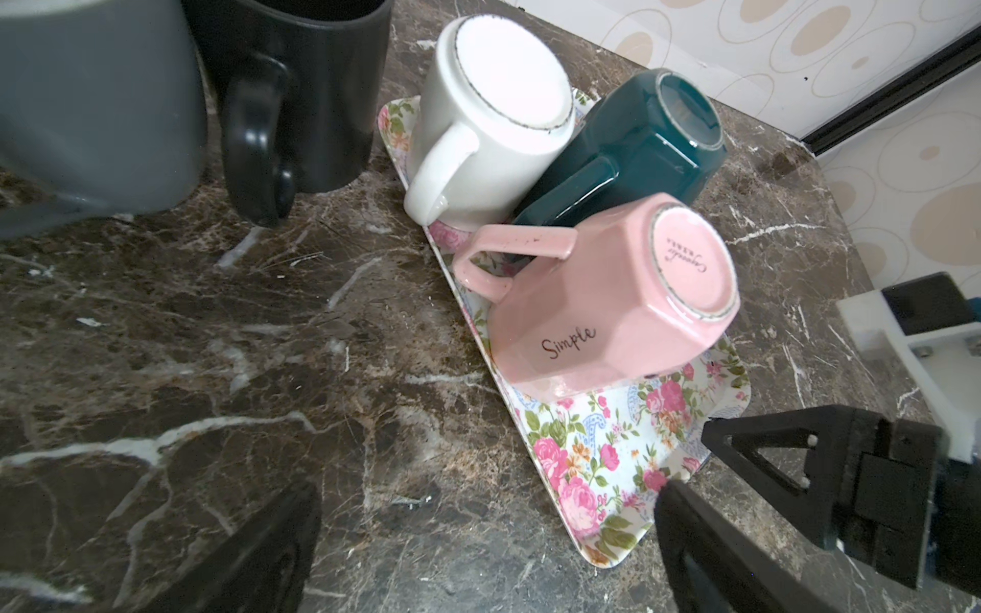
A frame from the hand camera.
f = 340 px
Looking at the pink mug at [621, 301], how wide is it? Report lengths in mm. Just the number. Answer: 70
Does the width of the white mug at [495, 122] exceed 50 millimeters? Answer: yes
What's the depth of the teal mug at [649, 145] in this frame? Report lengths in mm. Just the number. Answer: 161
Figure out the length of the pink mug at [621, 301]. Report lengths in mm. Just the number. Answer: 123
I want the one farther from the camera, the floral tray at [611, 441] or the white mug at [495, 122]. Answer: floral tray
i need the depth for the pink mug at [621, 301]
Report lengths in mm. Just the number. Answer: 135
